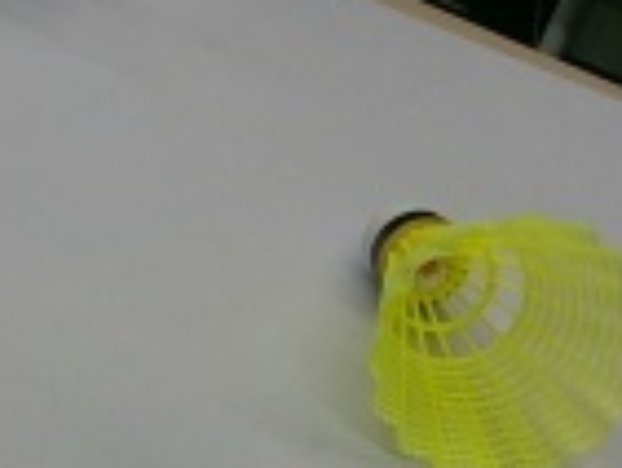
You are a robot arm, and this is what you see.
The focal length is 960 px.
point (213, 351) depth: 9.8 inches.
the shuttlecock at (496, 342) distance from viewpoint: 10.6 inches.
estimated depth of point (535, 169): 15.4 inches.
camera depth of point (549, 253): 9.4 inches.
estimated depth of point (403, 302): 10.3 inches.
